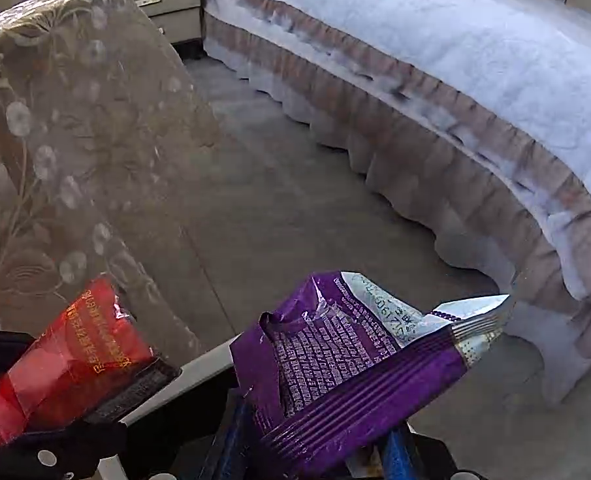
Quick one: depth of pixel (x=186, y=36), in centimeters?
Roughly 154.7 centimeters
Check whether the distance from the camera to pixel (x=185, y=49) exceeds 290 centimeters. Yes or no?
No
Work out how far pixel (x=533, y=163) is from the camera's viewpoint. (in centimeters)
Roughly 45.4 centimeters
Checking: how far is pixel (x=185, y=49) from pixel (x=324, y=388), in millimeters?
Roughly 1845 millimeters
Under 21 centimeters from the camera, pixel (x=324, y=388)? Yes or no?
Yes
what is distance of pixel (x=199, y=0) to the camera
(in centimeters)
Roughly 144.9 centimeters
